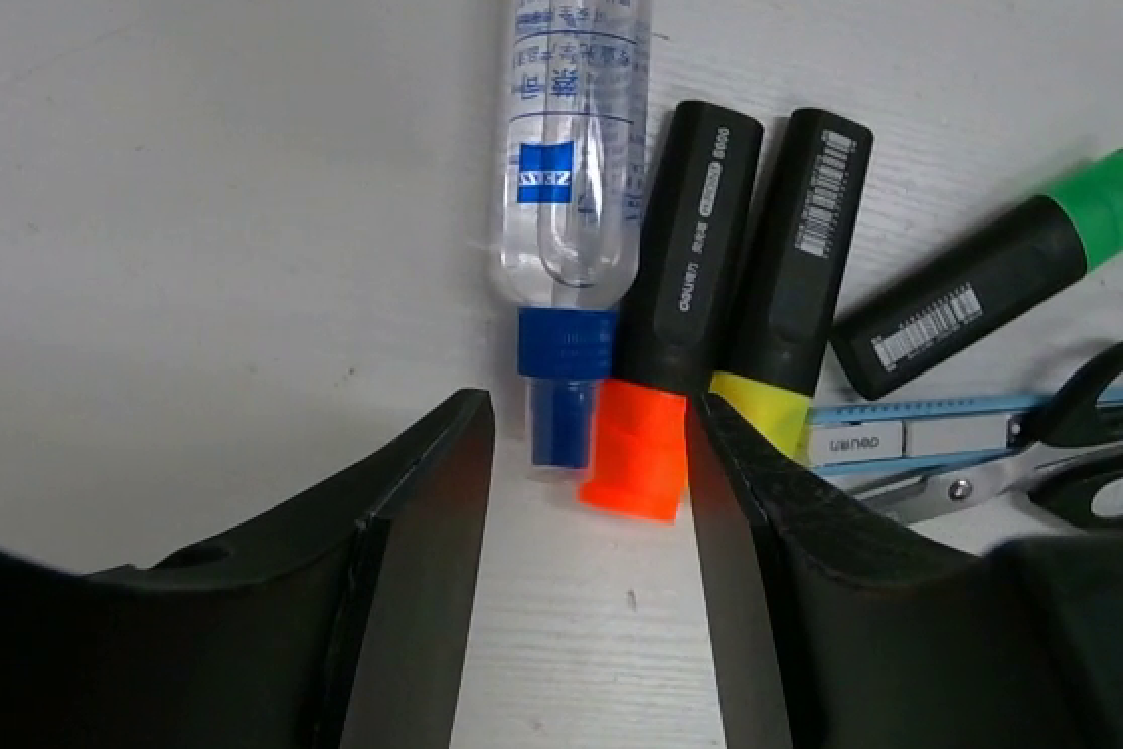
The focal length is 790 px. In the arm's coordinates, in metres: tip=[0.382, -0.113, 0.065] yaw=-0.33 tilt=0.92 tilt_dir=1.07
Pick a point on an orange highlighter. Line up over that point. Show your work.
Orange highlighter: at (673, 321)
Where the gripper would land: (561, 394)
Gap right in the image ≈ 0.028 m
Gap up in the image ≈ 0.016 m
Image right, in the arm's axes = (cos(yaw), sin(yaw)) = (cos(-0.33), sin(-0.33)) = (0.946, -0.324)
Image up, in the arm's axes = (-sin(yaw), cos(yaw)) = (0.324, 0.946)
Move = gap right · image right + gap up · image up = 0.028 · (0.946, -0.324) + 0.016 · (0.324, 0.946) = (0.032, 0.006) m
Goal = tip + move = (0.382, -0.113) + (0.032, 0.006) = (0.414, -0.107) m
Distance to move = √(0.032² + 0.006²) = 0.033 m
Lined up before moving (within 0.02 m)? 0.033 ≥ 0.02, so no
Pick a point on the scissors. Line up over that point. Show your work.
Scissors: at (1079, 445)
Where the gripper would land: (561, 394)
Gap right in the image ≈ 0.148 m
Gap up in the image ≈ -0.019 m
Image right, in the arm's axes = (cos(yaw), sin(yaw)) = (cos(-0.33), sin(-0.33)) = (0.946, -0.324)
Image up, in the arm's axes = (-sin(yaw), cos(yaw)) = (0.324, 0.946)
Move = gap right · image right + gap up · image up = 0.148 · (0.946, -0.324) + (-0.019) · (0.324, 0.946) = (0.134, -0.066) m
Goal = tip + move = (0.382, -0.113) + (0.134, -0.066) = (0.516, -0.179) m
Distance to move = √(0.134² + (-0.066)²) = 0.149 m
Lined up before moving (within 0.02 m)? 0.149 ≥ 0.02, so no
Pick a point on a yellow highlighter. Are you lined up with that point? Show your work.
Yellow highlighter: at (787, 290)
Where the gripper would land: (561, 394)
Gap right in the image ≈ 0.058 m
Gap up in the image ≈ 0.024 m
Image right, in the arm's axes = (cos(yaw), sin(yaw)) = (cos(-0.33), sin(-0.33)) = (0.946, -0.324)
Image up, in the arm's axes = (-sin(yaw), cos(yaw)) = (0.324, 0.946)
Move = gap right · image right + gap up · image up = 0.058 · (0.946, -0.324) + 0.024 · (0.324, 0.946) = (0.063, 0.004) m
Goal = tip + move = (0.382, -0.113) + (0.063, 0.004) = (0.445, -0.109) m
Distance to move = √(0.063² + 0.004²) = 0.063 m
Lined up (within 0.02 m)? 0.063 ≥ 0.02, so no
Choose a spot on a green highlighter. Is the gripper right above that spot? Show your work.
Green highlighter: at (1035, 250)
Where the gripper would land: (561, 394)
Gap right in the image ≈ 0.131 m
Gap up in the image ≈ 0.035 m
Image right, in the arm's axes = (cos(yaw), sin(yaw)) = (cos(-0.33), sin(-0.33)) = (0.946, -0.324)
Image up, in the arm's axes = (-sin(yaw), cos(yaw)) = (0.324, 0.946)
Move = gap right · image right + gap up · image up = 0.131 · (0.946, -0.324) + 0.035 · (0.324, 0.946) = (0.135, -0.009) m
Goal = tip + move = (0.382, -0.113) + (0.135, -0.009) = (0.517, -0.122) m
Distance to move = √(0.135² + (-0.009)²) = 0.135 m
Lined up (within 0.02 m)? 0.135 ≥ 0.02, so no
